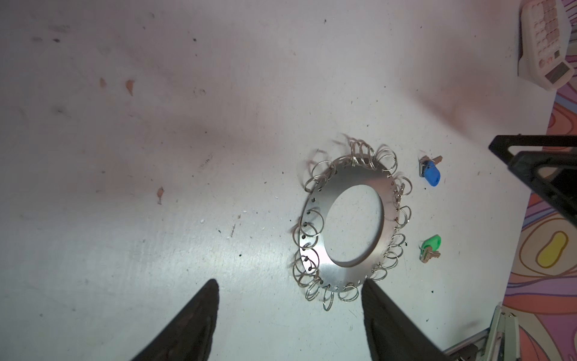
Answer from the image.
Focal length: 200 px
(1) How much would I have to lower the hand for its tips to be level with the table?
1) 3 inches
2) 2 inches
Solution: 1)
